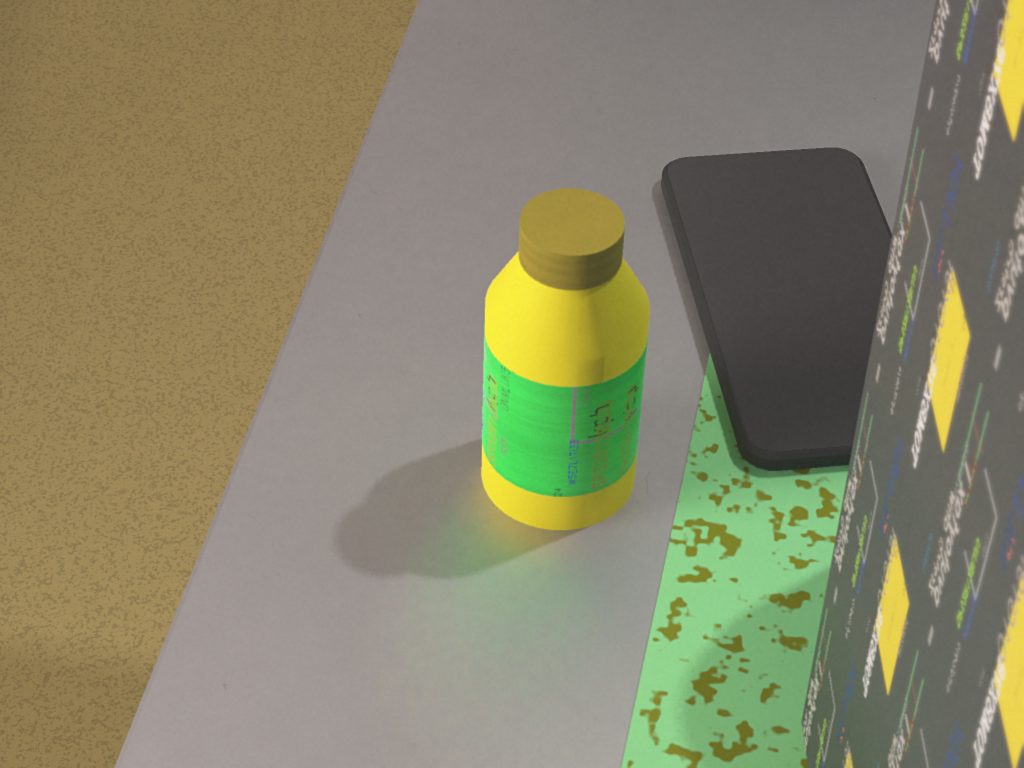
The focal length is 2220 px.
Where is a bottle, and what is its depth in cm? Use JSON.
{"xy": [564, 366], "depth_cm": 63.7}
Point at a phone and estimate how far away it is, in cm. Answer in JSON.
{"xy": [784, 292], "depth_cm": 75.4}
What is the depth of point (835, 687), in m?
0.58
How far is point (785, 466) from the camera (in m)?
0.70
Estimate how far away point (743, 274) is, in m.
0.76
